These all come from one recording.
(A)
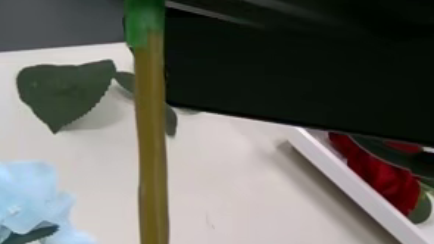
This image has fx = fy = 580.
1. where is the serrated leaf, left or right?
left
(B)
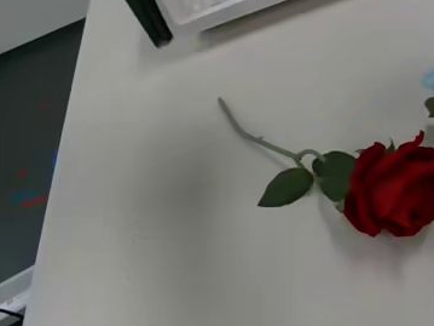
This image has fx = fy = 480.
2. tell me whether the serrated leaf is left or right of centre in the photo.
right
